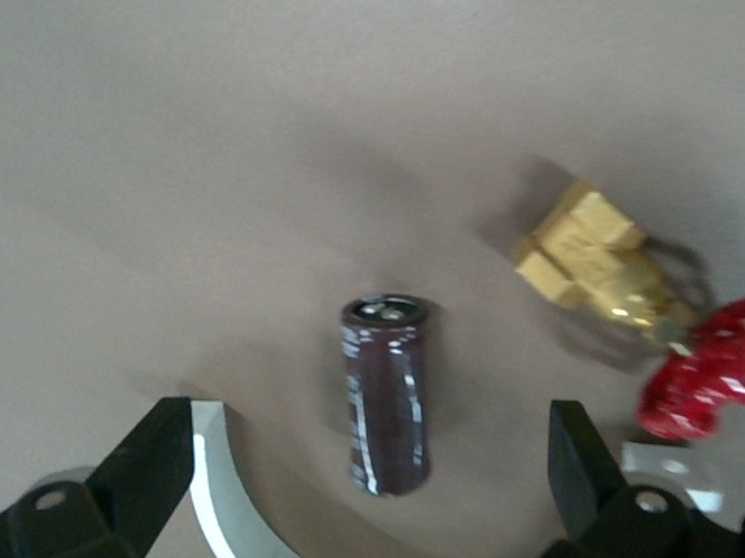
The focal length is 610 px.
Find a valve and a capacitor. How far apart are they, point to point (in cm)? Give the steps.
Valve: at (638, 292), depth ~ 17.9 cm
Capacitor: at (387, 395), depth ~ 19.6 cm
Gap in the image plane ~ 8.3 cm
Depth gap = 19.6 - 17.9 = 1.7 cm
Straight-line distance = sqrt(gap in the image plane**2 + depth gap**2) = sqrt(8.3**2 + 1.7**2) = 8.5 cm
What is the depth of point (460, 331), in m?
0.22
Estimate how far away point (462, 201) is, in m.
0.21
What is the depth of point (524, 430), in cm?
22.0
